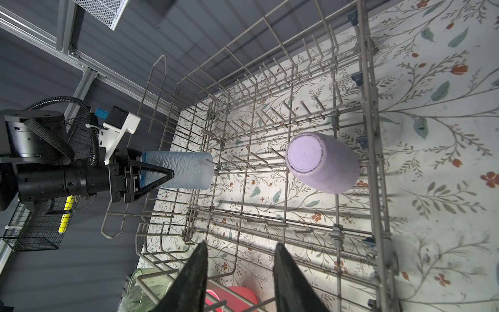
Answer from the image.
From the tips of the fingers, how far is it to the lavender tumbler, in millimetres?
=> 139 mm
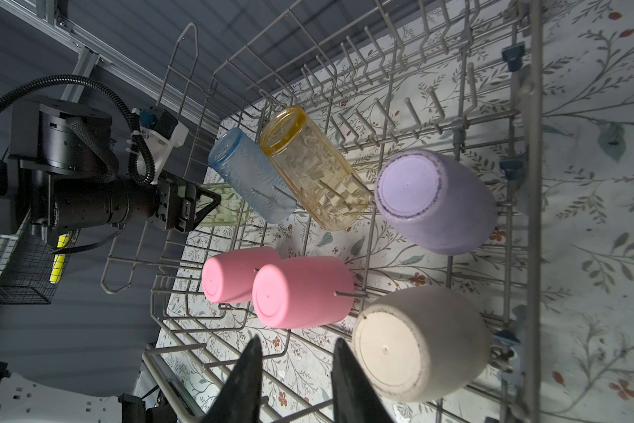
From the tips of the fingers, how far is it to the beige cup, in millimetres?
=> 90 mm
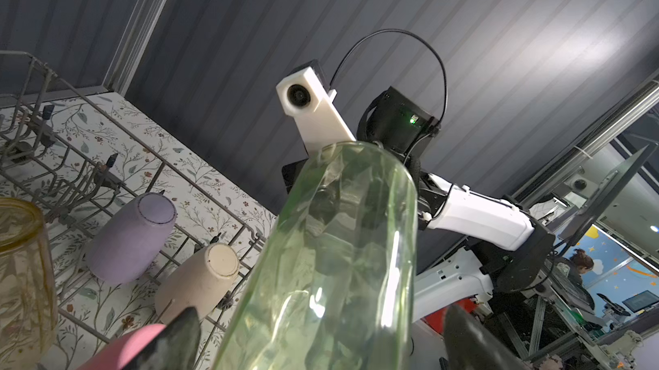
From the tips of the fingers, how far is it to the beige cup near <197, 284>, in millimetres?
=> 309 mm
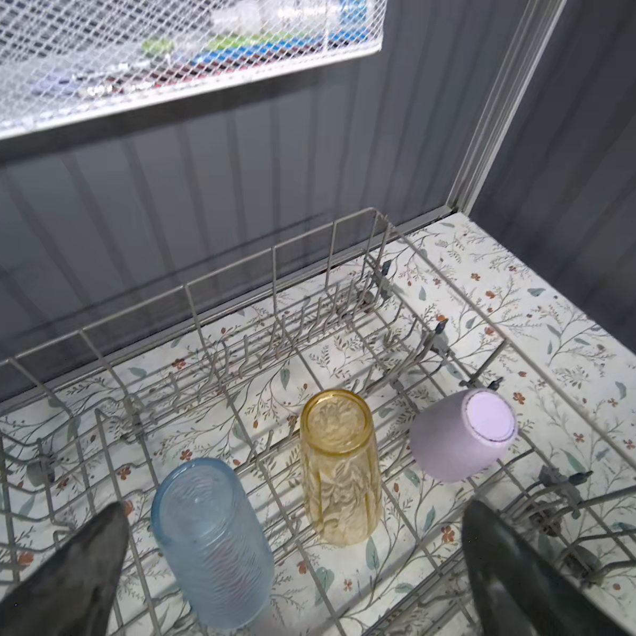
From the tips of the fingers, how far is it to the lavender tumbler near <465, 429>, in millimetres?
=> 280 mm
